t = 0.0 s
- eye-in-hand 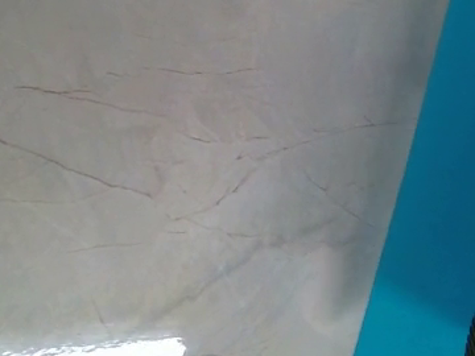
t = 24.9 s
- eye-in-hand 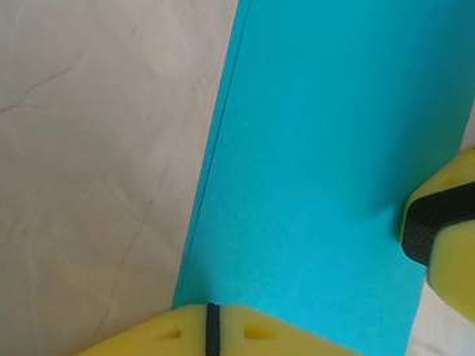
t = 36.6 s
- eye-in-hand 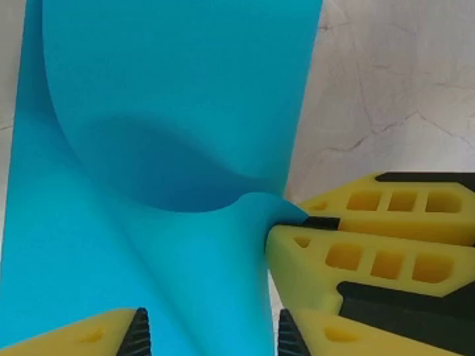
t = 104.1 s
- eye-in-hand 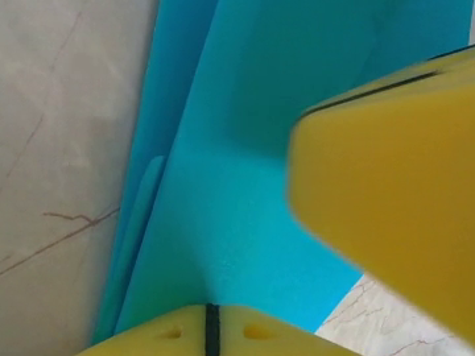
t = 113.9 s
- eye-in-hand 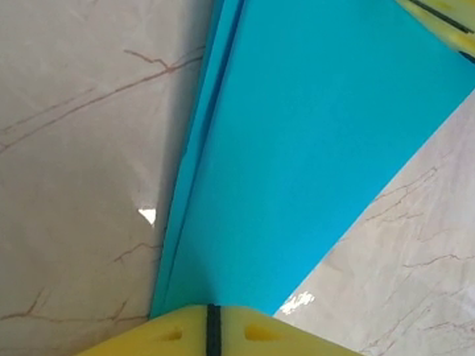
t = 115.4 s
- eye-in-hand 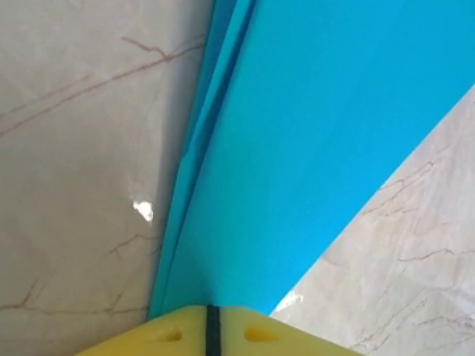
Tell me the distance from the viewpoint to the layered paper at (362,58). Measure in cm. 10.3
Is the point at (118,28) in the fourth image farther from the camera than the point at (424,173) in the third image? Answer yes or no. No
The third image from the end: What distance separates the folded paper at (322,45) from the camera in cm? 9.9
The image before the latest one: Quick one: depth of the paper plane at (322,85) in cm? 9.8
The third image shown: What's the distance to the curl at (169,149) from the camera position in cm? 14.2
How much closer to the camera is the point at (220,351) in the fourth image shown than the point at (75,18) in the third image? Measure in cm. 3.9
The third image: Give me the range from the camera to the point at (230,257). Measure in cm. 15.6
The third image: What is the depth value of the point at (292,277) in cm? 15.7
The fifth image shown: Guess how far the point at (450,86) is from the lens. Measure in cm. 12.9
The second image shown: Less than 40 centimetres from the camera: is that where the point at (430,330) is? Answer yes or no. Yes
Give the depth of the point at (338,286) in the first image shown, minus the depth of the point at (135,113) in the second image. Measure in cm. 16.8
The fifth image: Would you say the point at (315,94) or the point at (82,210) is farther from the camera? point at (315,94)
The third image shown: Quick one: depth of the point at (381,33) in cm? 19.9
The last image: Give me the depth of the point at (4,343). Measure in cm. 7.0
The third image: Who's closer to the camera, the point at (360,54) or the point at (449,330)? point at (449,330)
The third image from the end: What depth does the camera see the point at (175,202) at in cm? 8.4
